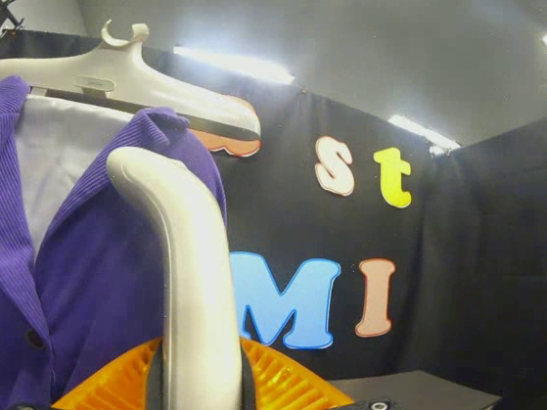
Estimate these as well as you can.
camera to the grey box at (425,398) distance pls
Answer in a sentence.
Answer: The scene depth at the grey box at (425,398) is 19.7 inches.
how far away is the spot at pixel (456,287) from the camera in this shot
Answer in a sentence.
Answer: The z-distance from the camera to the spot at pixel (456,287) is 37.1 inches.
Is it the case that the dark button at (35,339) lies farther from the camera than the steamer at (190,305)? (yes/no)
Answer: Yes
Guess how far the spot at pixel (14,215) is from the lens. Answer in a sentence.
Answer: Looking through the camera, the spot at pixel (14,215) is about 8.2 inches away.
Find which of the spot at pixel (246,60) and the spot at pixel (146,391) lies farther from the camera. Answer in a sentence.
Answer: Between the spot at pixel (246,60) and the spot at pixel (146,391), the one lying at greater depth is the spot at pixel (246,60).
